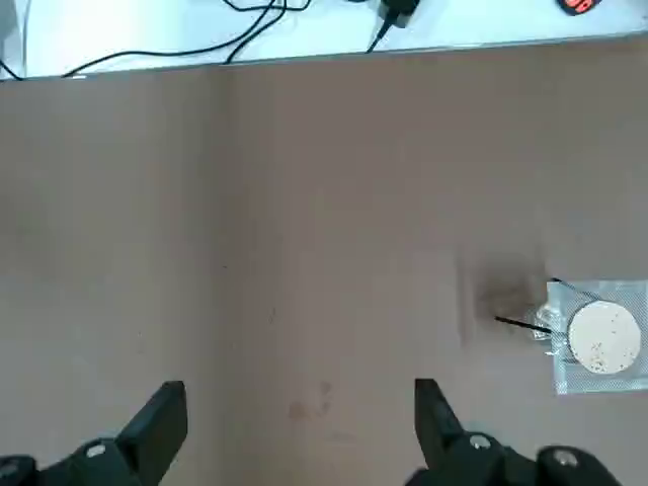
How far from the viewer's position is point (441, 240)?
573 mm

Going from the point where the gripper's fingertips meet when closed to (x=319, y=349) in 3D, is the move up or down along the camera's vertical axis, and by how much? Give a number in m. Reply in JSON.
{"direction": "down", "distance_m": 0.097}

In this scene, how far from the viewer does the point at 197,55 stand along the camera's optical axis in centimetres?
58.7

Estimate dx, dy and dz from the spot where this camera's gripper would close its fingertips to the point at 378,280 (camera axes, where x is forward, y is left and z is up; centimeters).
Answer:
(41.4, -8.5, 0.2)

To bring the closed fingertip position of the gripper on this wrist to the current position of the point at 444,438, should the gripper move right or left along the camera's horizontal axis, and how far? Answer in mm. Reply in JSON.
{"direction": "right", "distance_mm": 41}

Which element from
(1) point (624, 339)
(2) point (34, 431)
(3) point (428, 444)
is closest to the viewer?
(3) point (428, 444)

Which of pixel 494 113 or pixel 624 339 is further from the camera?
pixel 494 113

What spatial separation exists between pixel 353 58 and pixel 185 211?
0.34 m

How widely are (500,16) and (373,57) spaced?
0.21m

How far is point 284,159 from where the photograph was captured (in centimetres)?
57.7

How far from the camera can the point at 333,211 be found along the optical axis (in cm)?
57.4

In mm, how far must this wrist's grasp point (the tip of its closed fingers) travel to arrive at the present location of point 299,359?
423

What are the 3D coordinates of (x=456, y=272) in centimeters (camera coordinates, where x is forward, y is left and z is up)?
(57.1, -19.0, -4.1)

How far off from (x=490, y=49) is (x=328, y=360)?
20.63 inches

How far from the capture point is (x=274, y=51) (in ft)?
1.93

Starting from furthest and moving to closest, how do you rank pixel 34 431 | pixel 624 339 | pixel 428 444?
pixel 34 431, pixel 624 339, pixel 428 444

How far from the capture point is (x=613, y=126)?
582mm

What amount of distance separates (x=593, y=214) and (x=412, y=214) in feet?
0.89

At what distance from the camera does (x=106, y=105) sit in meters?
0.58

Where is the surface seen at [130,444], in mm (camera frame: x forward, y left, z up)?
(105, 53, -54)

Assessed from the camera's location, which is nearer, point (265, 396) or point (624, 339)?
point (624, 339)

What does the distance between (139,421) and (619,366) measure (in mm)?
519

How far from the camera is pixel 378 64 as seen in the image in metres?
0.58

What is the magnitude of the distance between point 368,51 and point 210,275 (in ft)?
1.35

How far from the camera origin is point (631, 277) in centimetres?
57.2

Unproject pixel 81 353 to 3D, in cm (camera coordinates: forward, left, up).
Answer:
(56.1, 35.2, -15.8)

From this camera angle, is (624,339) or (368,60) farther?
(368,60)
